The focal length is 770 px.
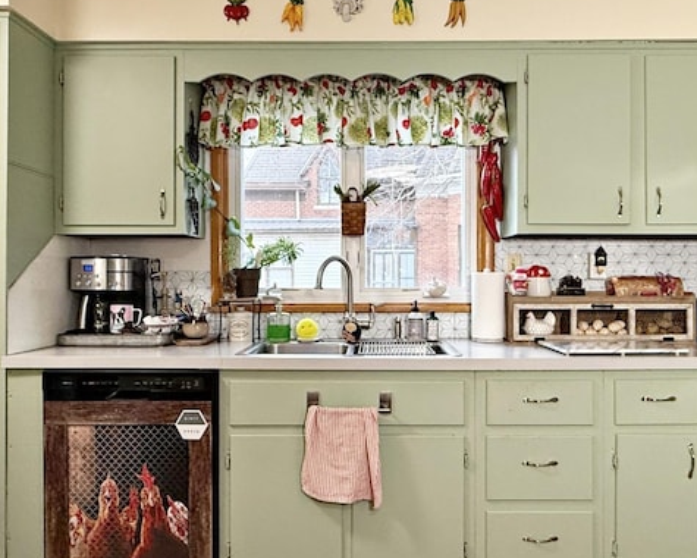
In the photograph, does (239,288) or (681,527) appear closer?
(681,527)

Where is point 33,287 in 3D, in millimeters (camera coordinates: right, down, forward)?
(-1226, 30, 3064)

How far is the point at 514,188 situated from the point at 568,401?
96 centimetres

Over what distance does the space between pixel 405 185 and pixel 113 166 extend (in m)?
1.29

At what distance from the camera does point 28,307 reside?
302 cm

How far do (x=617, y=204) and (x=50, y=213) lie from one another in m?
2.33

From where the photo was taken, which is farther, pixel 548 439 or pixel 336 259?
pixel 336 259

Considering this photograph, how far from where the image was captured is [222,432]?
2.83m

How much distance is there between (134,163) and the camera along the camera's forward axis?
3220 millimetres

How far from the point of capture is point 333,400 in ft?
9.20

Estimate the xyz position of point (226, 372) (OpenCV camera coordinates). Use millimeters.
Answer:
(-440, 337, 2824)

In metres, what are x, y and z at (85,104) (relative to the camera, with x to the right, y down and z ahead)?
(-1.08, -0.72, 3.22)

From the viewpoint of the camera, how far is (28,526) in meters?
2.87

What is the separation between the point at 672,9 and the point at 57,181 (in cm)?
265

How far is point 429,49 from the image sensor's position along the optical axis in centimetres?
317

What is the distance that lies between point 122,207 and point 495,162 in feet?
5.34

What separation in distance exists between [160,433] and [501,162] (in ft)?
6.13

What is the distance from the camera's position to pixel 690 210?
3.12 metres

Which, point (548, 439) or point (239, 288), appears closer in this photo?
point (548, 439)

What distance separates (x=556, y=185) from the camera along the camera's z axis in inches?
124

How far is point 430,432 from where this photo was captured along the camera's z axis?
2.79 metres
